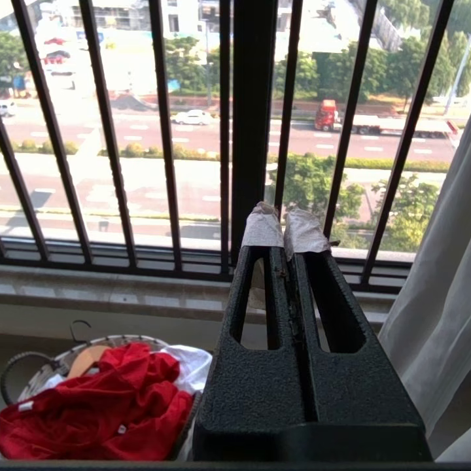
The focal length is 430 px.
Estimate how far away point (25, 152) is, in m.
1.068
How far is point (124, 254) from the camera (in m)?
1.248
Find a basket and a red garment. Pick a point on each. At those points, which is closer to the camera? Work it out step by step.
Basket: pixel (59, 364), depth ≈ 82.8 cm
Red garment: pixel (129, 396), depth ≈ 71.1 cm
Compare the depths: 71.1 < 82.8
Closer: red garment
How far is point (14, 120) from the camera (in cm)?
101.2
